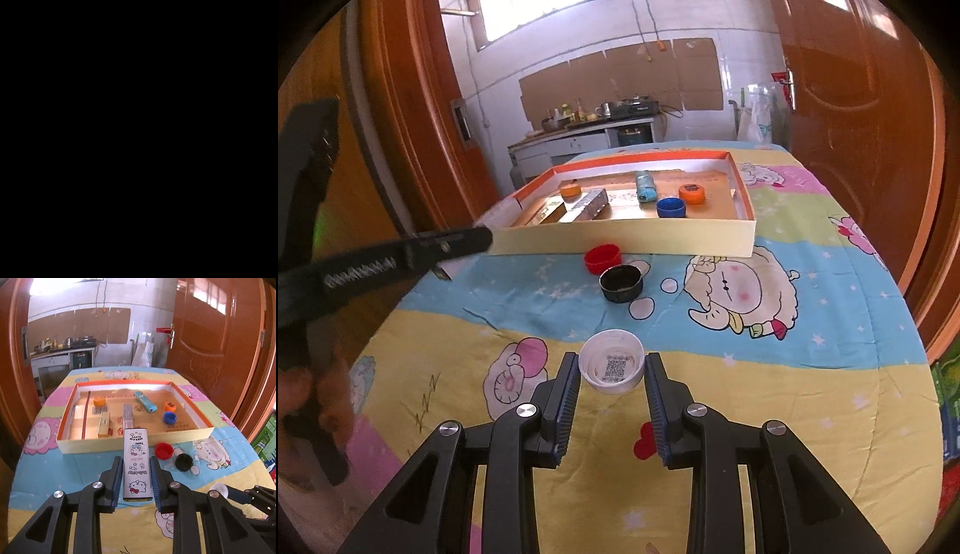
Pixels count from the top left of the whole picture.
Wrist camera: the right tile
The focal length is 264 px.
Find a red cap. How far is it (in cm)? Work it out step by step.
Position in the image: (603, 258)
Endpoints: (585, 267), (620, 249)
Size in pixels = sqrt((620 - 585)^2 + (267 - 249)^2) = 39 px
Real size ≈ 3.3 cm
Depth = focal length * real size / size in pixels = 264 * 3.3 / 39 = 22.3 cm
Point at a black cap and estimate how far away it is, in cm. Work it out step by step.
Position in the image: (621, 282)
Endpoints: (602, 290), (642, 277)
Size in pixels = sqrt((642 - 602)^2 + (290 - 277)^2) = 42 px
Real size ≈ 3.0 cm
Depth = focal length * real size / size in pixels = 264 * 3.0 / 42 = 18.9 cm
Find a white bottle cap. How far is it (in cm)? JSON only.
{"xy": [612, 367], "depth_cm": 12.1}
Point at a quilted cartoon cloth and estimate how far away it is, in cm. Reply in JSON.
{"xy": [811, 362], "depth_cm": 11.5}
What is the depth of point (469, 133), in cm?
35.1
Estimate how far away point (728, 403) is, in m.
0.114
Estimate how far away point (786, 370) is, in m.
0.117
